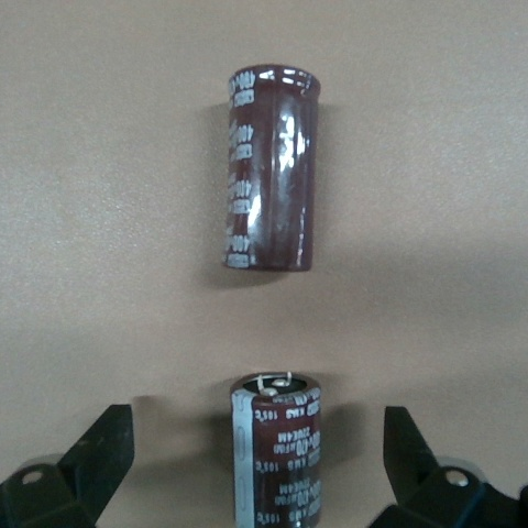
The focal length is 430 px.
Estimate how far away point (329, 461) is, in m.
0.161
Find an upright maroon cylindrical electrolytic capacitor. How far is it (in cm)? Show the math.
Position in the image: (276, 451)
Opposite edges: (233, 450), (320, 449)
Size in pixels = √((320 - 233)² + (450 - 449)²) = 87 px
Real size ≈ 2.8 cm
Depth = focal length × real size / size in pixels = 430 × 2.8 / 87 = 13.8 cm
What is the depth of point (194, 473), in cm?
15.7
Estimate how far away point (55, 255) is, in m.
0.151
